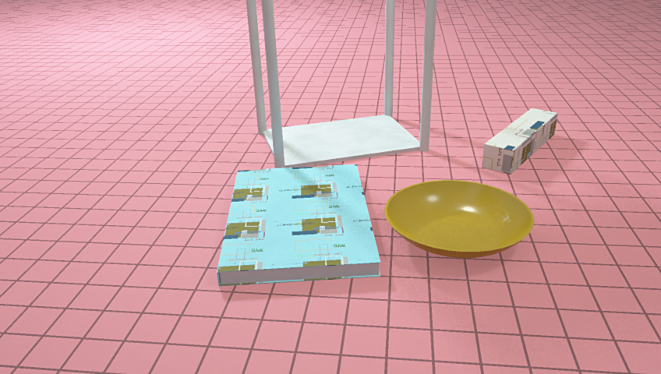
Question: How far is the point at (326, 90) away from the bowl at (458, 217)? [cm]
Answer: 56.8 centimetres.

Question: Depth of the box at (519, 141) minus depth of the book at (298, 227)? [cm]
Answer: 15.8 centimetres.

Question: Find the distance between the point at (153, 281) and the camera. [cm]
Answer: 58.9 centimetres.

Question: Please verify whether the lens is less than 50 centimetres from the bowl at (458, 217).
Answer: No.

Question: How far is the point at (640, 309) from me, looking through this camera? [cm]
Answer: 52.7 centimetres.

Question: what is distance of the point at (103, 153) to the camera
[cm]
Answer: 90.3 centimetres.

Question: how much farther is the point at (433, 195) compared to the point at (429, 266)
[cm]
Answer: 10.3 centimetres.

